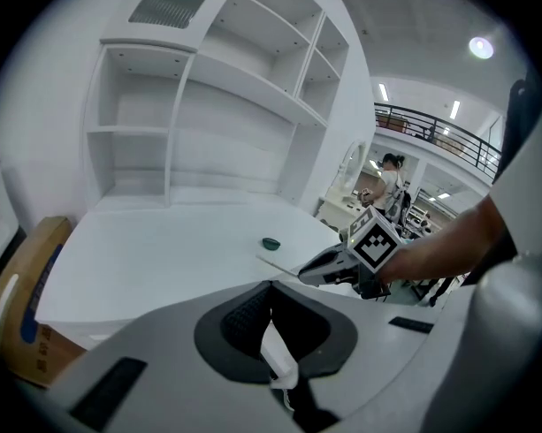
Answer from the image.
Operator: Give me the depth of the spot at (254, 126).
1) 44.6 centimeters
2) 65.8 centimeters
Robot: 2
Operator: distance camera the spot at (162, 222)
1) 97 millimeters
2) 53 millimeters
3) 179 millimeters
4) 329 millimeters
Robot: 4
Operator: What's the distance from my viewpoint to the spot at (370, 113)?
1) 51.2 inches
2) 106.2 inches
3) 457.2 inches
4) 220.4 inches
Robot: 1
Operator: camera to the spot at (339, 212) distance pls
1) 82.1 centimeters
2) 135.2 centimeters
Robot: 2
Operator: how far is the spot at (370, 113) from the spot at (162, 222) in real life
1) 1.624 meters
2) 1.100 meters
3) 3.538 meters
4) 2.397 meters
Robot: 4
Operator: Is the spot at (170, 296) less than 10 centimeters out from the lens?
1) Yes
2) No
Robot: 2
